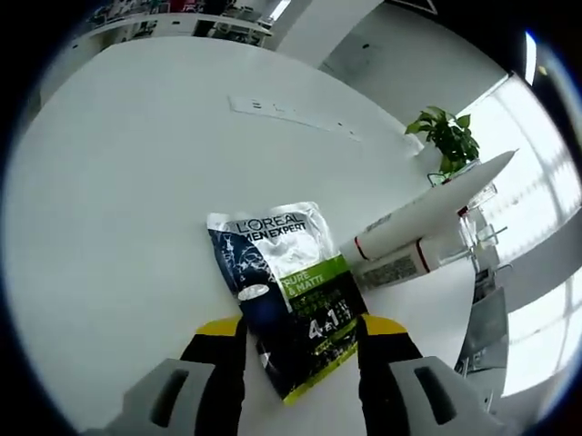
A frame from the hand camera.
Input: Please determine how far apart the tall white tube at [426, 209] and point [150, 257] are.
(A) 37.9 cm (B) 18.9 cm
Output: B
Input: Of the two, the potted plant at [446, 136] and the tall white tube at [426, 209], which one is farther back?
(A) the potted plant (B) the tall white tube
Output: A
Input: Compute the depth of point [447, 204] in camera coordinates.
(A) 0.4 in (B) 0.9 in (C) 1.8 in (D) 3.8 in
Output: D
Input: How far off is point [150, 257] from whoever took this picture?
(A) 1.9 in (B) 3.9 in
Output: B
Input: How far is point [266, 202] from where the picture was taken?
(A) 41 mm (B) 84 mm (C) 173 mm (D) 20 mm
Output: C
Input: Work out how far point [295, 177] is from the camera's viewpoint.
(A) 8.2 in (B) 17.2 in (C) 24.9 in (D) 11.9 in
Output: A
